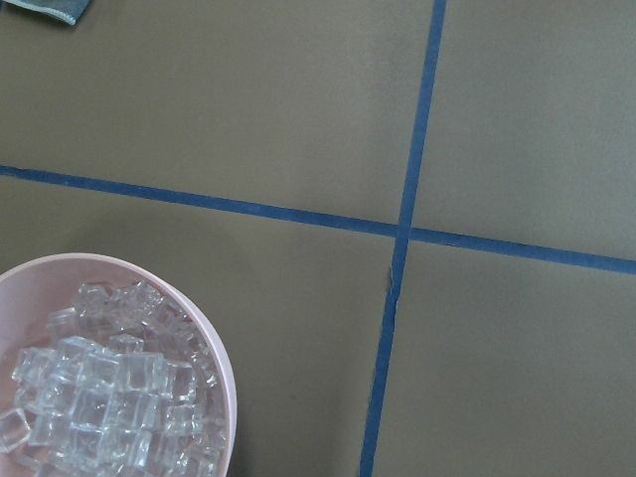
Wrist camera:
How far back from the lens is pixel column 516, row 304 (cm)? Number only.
34.2

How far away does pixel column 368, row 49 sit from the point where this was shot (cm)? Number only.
38.1

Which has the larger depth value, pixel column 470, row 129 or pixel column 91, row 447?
pixel column 470, row 129

